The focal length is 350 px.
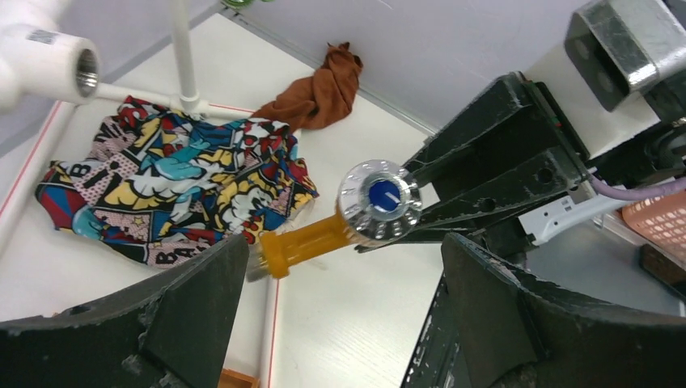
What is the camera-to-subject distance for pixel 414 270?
616 millimetres

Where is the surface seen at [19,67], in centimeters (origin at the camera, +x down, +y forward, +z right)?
(-6.6, 17.9, -16.9)

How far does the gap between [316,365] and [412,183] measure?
1.425 feet

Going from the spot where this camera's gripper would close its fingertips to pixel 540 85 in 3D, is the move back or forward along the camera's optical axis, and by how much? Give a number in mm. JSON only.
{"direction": "forward", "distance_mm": 38}

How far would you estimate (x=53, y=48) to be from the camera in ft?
0.598

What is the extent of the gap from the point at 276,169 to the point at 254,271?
405mm

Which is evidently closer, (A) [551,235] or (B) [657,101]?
(B) [657,101]

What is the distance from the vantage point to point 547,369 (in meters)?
0.071

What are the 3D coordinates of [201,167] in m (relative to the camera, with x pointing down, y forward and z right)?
(-0.041, 0.532, -0.224)

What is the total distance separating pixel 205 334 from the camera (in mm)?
104

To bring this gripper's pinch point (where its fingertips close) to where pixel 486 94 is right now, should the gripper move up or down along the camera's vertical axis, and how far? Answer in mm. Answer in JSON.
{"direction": "up", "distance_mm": 73}

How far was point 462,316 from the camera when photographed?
4.80 inches

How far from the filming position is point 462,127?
0.198 metres

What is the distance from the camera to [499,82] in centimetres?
18.2

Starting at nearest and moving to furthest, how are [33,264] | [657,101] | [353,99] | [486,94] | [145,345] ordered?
[145,345] → [657,101] → [486,94] → [33,264] → [353,99]

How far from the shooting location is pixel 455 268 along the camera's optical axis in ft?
0.425

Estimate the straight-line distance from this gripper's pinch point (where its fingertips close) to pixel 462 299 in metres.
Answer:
0.053

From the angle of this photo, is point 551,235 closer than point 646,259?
Yes

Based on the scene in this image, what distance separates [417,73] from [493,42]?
0.575 ft

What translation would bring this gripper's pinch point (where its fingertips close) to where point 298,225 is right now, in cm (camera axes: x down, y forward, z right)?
(3.1, 42.5, -8.0)

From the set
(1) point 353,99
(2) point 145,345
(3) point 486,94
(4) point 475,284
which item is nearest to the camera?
(2) point 145,345

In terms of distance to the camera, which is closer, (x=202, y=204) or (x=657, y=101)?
(x=657, y=101)

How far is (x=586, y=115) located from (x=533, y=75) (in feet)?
0.117

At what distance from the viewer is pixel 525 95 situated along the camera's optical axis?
18.2 cm

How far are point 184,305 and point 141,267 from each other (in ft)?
1.607

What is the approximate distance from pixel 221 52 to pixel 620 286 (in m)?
0.972

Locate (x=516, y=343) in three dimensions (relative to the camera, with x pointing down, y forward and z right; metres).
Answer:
(0.036, 0.084, 0.040)
